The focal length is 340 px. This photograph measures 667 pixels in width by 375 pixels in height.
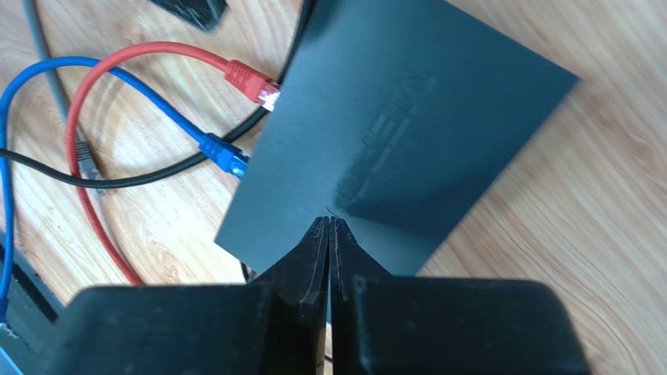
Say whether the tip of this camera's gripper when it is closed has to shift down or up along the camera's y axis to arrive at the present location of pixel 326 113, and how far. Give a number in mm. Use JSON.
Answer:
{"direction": "up", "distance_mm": 49}

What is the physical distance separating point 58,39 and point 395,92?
24.5cm

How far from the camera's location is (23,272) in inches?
13.47

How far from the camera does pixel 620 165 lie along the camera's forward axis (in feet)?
0.46

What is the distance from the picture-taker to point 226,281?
242 mm

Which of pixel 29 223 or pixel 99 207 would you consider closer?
pixel 99 207

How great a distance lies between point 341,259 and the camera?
9.5cm

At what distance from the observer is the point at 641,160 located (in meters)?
0.14

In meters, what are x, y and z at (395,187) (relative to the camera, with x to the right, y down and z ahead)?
(0.029, 0.000, 0.147)

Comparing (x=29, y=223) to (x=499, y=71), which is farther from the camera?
(x=29, y=223)

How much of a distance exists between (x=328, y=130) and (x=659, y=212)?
144 millimetres

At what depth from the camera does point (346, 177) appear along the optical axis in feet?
0.51

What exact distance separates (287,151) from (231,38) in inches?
3.09

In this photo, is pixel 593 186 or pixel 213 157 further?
pixel 213 157

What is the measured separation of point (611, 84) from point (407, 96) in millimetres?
82

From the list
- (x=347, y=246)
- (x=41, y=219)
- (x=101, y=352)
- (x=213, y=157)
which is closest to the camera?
(x=101, y=352)

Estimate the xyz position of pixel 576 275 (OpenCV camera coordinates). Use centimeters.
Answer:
(11.7, 4.2, 15.8)

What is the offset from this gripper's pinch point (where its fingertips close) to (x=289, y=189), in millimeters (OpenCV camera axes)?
(-19, -16, 16)

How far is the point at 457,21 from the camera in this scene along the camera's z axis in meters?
0.12

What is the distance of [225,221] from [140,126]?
0.340 feet

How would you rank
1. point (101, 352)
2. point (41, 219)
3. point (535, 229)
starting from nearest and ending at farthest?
1. point (101, 352)
2. point (535, 229)
3. point (41, 219)

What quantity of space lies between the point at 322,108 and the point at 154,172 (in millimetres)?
145

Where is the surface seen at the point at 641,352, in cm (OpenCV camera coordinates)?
(14.7, 7.9, 15.8)

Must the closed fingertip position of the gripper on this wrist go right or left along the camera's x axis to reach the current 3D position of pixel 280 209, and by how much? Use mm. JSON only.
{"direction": "left", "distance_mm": 24}

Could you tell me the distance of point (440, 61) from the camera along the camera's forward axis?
128mm

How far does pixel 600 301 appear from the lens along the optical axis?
0.16 metres

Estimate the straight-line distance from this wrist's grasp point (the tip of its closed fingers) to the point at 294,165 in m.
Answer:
0.03
